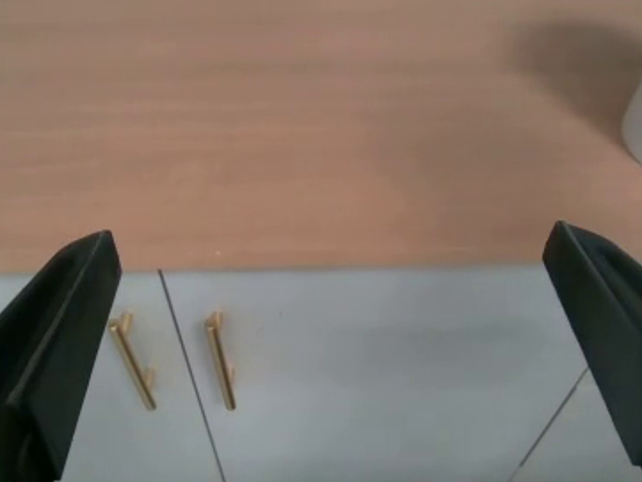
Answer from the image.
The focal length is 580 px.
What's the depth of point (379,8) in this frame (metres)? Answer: 0.710 metres
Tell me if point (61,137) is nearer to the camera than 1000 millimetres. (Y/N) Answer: Y
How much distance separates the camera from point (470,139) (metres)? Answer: 0.524 metres
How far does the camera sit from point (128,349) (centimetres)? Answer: 48.4 centimetres
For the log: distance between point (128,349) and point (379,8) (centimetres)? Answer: 49.5 centimetres
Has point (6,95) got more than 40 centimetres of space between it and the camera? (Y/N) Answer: Y
